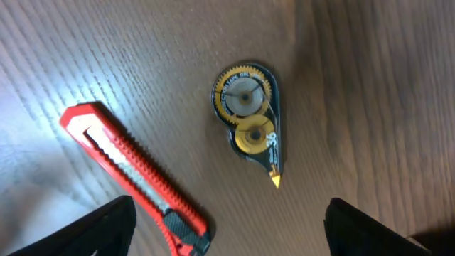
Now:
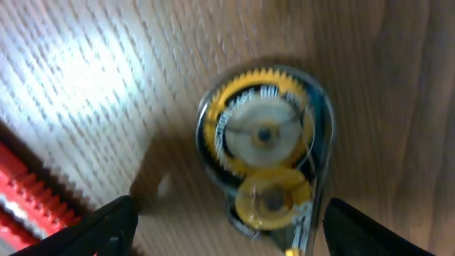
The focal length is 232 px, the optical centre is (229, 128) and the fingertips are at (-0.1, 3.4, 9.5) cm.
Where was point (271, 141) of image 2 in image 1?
[248, 99]
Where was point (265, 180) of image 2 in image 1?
[248, 122]
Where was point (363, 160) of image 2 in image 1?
[302, 111]
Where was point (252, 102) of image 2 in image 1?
[237, 80]
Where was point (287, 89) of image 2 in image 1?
[253, 73]
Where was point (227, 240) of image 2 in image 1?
[233, 169]
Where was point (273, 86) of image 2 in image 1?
[246, 72]
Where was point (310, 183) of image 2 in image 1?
[272, 122]
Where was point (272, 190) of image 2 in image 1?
[253, 128]
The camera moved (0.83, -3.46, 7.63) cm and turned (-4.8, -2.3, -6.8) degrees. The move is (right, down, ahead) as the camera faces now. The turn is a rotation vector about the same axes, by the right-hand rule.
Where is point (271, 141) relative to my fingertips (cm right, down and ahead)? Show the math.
In image 1: (248, 99)
Lens distortion: small
With the camera's turn undone = (248, 99) rotated by (4.8, 2.3, 6.8) degrees = (262, 82)
Disparity in y = 82 - 141 = -59 px
Pixels from centre = 82 - 128 = -46 px
Depth = (focal length · move down - pixels from centre · move ahead) / disparity = (232 · (-3.46) - (-46) · 7.63) / (-59) = (-802.72 - (-350.98)) / (-59) = -451.74 / (-59) = 7.7 cm
Right of the camera = (x - centre x) · depth / focal length = (271 - 229) · 7.7 / 232 = 1.4 cm
Down from the camera = (y - centre y) · depth / focal length = (141 - 128) · 7.7 / 232 = 0.4 cm
From the fingertips = (right, down, depth) - fingertips = (1.4, 0.4, 7.7) - (-0.1, 3.4, 9.5) = (1.5, -3.0, -1.8) cm
Between the fingers? no
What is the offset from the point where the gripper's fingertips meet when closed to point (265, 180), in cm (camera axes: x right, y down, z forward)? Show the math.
In image 1: (248, 122)
Lens distortion: small
With the camera's turn undone = (248, 122) rotated by (4.8, 2.3, 6.8) degrees = (259, 105)
Disparity in y = 105 - 180 = -75 px
Pixels from centre = 105 - 128 = -23 px
Depth = (focal length · move down - pixels from centre · move ahead) / disparity = (232 · (-3.46) - (-23) · 7.63) / (-75) = (-802.72 - (-175.49)) / (-75) = -627.23 / (-75) = 8.4 cm
Right of the camera = (x - centre x) · depth / focal length = (265 - 229) · 8.4 / 232 = 1.3 cm
Down from the camera = (y - centre y) · depth / focal length = (180 - 128) · 8.4 / 232 = 1.9 cm
From the fingertips = (right, down, depth) - fingertips = (1.3, 1.9, 8.4) - (-0.1, 3.4, 9.5) = (1.4, -1.5, -1.1) cm
Between the fingers? no
